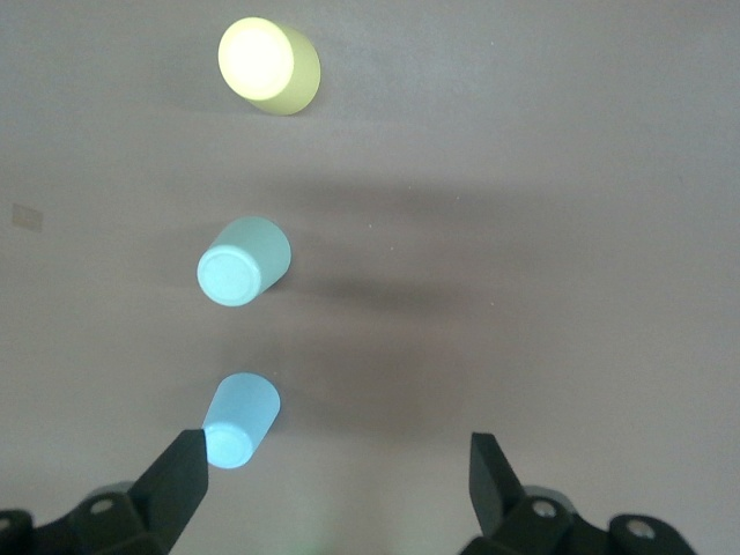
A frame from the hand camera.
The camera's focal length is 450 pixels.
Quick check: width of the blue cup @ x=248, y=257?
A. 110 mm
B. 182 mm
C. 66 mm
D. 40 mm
C.
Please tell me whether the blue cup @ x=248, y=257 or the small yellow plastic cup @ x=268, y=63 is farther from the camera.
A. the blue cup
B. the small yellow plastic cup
A.
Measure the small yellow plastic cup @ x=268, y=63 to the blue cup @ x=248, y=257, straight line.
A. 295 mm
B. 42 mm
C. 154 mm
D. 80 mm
C.
